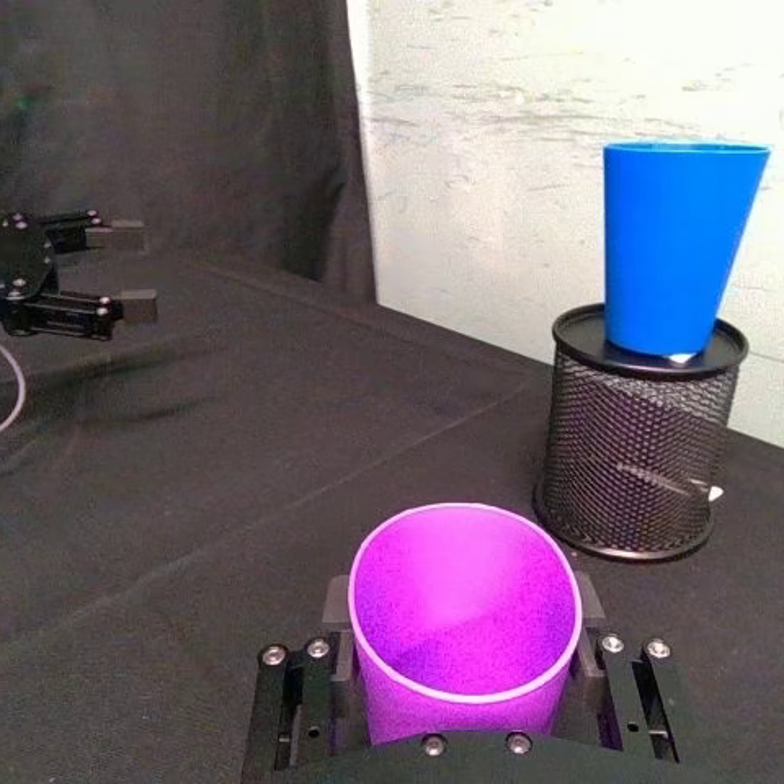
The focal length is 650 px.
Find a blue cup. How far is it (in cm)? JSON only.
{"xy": [680, 200], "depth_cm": 23.9}
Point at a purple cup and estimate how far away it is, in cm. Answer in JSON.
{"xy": [463, 592], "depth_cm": 17.1}
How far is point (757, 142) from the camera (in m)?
0.594
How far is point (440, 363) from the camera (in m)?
0.512
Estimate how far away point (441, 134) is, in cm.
89.7
